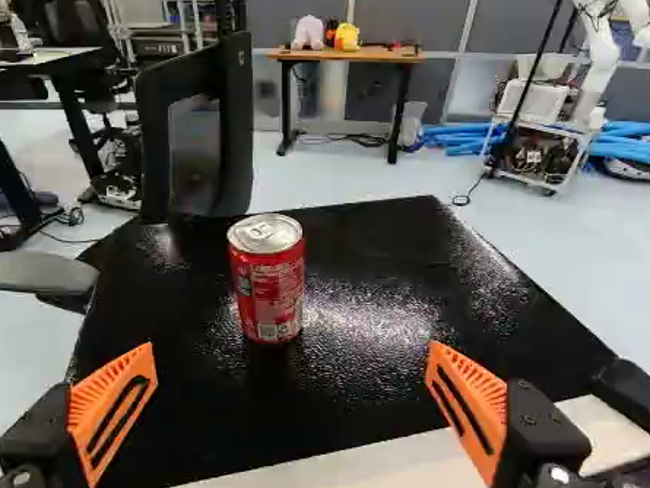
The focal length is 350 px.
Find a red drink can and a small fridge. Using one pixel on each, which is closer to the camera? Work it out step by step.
Red drink can: at (268, 279), depth ≈ 25.7 cm
Small fridge: at (361, 240), depth ≈ 44.2 cm
Compare the depths: 25.7 < 44.2
Closer: red drink can
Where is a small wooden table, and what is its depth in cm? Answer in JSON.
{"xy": [345, 54], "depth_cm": 224.1}
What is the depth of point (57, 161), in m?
2.867
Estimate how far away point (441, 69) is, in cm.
270.1
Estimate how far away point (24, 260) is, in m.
0.680
